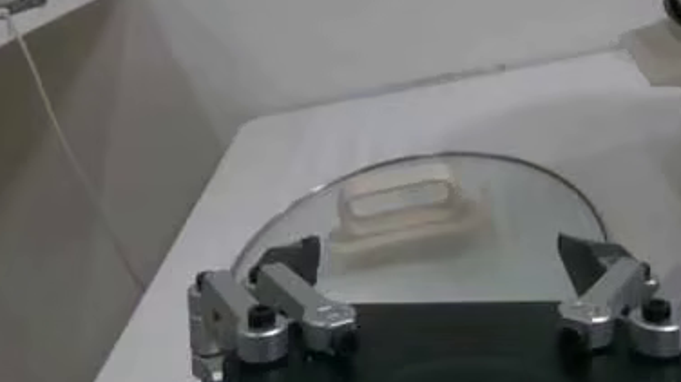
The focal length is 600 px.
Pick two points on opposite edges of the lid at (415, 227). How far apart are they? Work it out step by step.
Physical size: about 27.6 cm
Edges: (265, 227), (602, 227)
Size in pixels = 602 - 265 = 337 px
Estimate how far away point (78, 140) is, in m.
0.79
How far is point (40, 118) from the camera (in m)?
0.78
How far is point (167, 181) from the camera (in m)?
0.81
